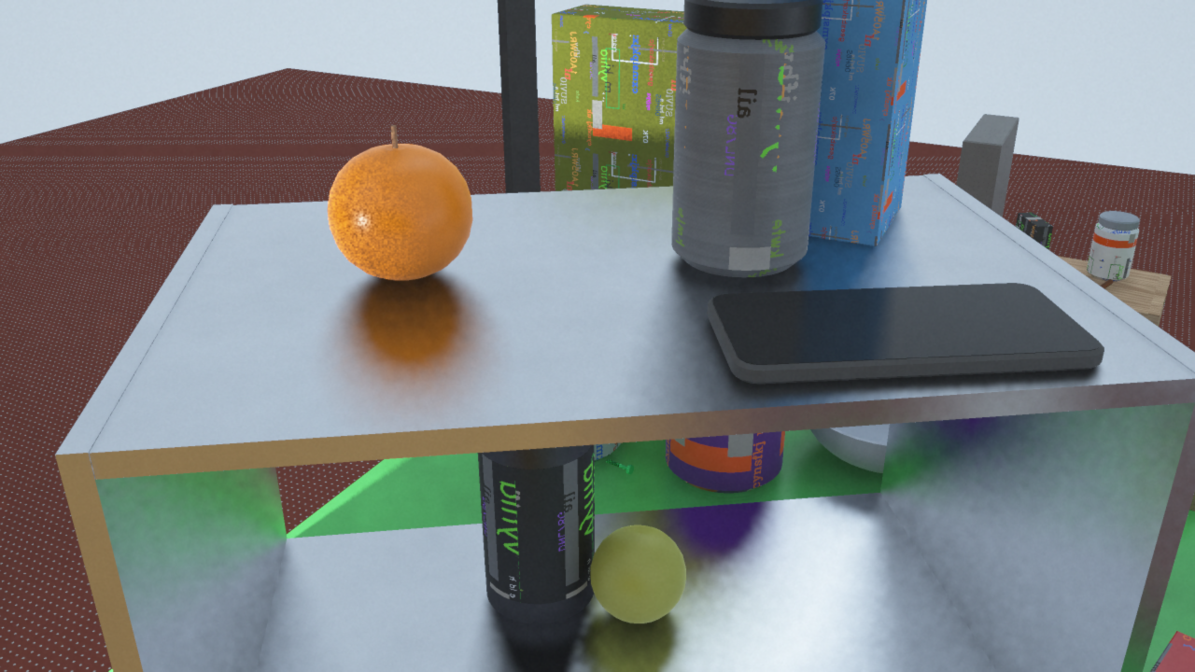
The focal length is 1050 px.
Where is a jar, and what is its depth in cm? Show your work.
Location: (746, 133)
Edge pixels: (674, 135), (816, 139)
Apparent size = sqrt((816 - 674)^2 + (139 - 135)^2) = 142 px
Physical size ≈ 6.4 cm
Distance = focal length * physical size / apparent size = 1050 * 6.4 / 142 = 47.3 cm
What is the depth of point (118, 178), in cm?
445.9
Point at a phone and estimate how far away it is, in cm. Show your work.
Location: (897, 333)
Edge pixels: (718, 339), (1080, 325)
Apparent size = sqrt((1080 - 718)^2 + (339 - 325)^2) = 362 px
Physical size ≈ 14.9 cm
Distance = focal length * physical size / apparent size = 1050 * 14.9 / 362 = 43.2 cm
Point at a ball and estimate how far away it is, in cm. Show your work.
Location: (638, 574)
Edge pixels: (638, 525), (638, 623)
Apparent size = 623 - 525 = 98 px
Physical size ≈ 5.5 cm
Distance = focal length * physical size / apparent size = 1050 * 5.5 / 98 = 58.9 cm
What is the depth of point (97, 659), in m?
1.868
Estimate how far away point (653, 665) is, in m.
0.594
